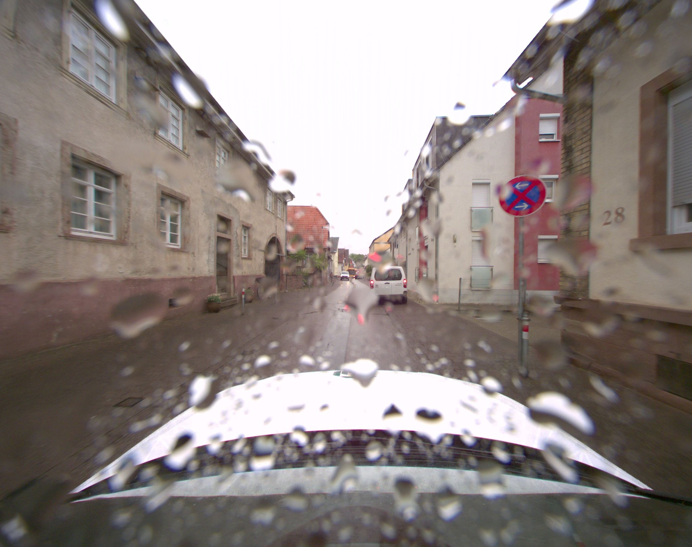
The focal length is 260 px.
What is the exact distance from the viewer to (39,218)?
14.0 feet

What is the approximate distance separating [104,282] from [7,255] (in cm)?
151

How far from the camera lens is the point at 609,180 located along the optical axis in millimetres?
3689

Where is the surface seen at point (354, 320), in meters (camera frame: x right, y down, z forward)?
(0.11, 1.50, 8.18)

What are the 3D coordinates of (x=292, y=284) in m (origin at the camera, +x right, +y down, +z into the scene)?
(-4.64, 0.96, 20.54)

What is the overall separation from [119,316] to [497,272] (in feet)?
46.4

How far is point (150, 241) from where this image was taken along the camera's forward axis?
259 inches

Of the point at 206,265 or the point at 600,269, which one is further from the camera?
the point at 206,265

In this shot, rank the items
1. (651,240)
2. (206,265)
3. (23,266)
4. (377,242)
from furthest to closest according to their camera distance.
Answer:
(377,242) → (206,265) → (23,266) → (651,240)

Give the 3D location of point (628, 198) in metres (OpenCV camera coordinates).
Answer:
(3.68, -0.96, 3.44)

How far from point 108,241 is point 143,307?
5.59ft

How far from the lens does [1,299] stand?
3.78 meters

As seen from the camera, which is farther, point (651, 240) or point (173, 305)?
point (173, 305)

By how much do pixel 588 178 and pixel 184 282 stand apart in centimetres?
958

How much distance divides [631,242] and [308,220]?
30.7 metres

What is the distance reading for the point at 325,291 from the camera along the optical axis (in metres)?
20.8

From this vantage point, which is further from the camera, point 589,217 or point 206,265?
point 206,265

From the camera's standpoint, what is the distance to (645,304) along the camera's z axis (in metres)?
3.16

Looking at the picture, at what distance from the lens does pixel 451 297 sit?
12816 millimetres

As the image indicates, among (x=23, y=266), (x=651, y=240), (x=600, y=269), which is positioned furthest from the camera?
(x=23, y=266)

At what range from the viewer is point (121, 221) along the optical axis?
585 cm

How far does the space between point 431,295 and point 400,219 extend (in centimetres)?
1035

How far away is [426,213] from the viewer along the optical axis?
1608cm
